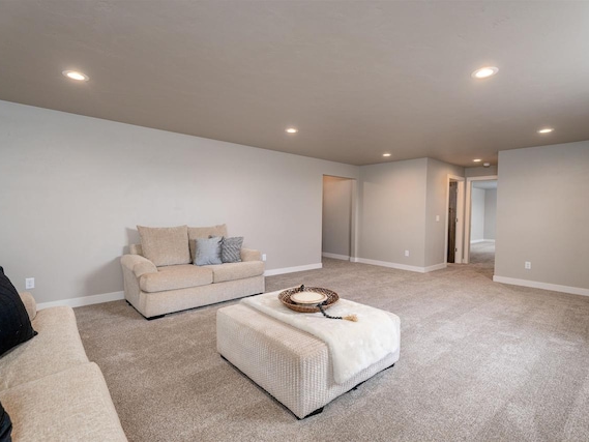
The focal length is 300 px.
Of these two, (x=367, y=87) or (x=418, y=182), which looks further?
(x=418, y=182)

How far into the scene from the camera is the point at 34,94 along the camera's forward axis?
3072mm

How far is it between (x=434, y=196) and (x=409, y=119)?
3174 millimetres

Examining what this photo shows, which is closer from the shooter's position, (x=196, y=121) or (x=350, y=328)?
(x=350, y=328)

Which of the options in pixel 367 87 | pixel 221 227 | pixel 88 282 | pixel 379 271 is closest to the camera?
pixel 367 87

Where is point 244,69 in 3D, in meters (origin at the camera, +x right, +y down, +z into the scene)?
(-0.40, -1.21, 2.42)

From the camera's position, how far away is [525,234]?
498cm

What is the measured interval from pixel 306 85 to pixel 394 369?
246cm

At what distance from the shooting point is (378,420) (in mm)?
1730

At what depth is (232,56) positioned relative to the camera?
2220mm

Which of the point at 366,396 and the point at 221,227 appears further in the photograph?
the point at 221,227

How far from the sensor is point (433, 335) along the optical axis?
290 centimetres

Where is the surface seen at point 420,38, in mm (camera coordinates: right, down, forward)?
(815, -1173, 1921)

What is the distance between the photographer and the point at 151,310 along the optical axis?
3.26 m

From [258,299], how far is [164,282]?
4.57 feet

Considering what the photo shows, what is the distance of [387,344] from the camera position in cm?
211

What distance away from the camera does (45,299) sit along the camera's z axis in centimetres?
359

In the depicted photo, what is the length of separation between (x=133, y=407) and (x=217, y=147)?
12.7 feet

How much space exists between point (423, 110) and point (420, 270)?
12.4 feet

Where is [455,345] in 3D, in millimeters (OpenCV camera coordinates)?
(1466, 1125, 2698)

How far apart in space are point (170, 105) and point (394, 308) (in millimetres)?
3503

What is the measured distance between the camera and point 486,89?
2.65 meters

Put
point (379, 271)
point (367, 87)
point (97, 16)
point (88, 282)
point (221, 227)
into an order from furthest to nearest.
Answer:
point (379, 271) > point (221, 227) > point (88, 282) > point (367, 87) > point (97, 16)
